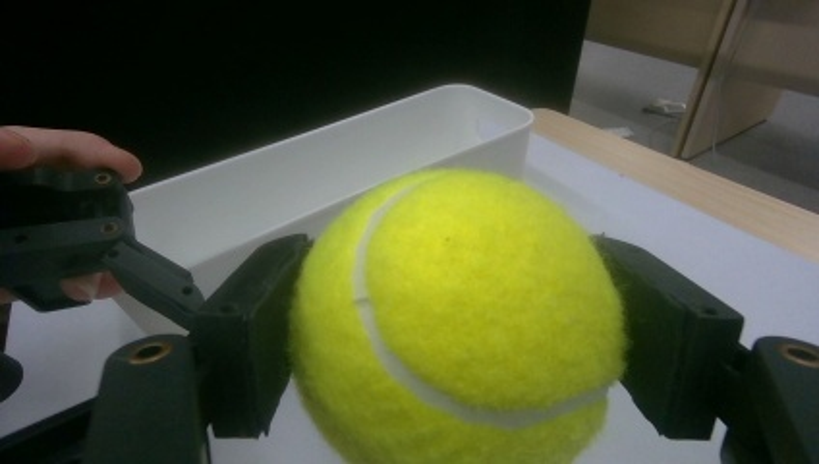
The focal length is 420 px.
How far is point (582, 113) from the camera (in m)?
2.030
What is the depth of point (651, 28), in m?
1.549
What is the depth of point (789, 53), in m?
1.274
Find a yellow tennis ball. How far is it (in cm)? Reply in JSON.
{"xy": [458, 341], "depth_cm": 6.5}
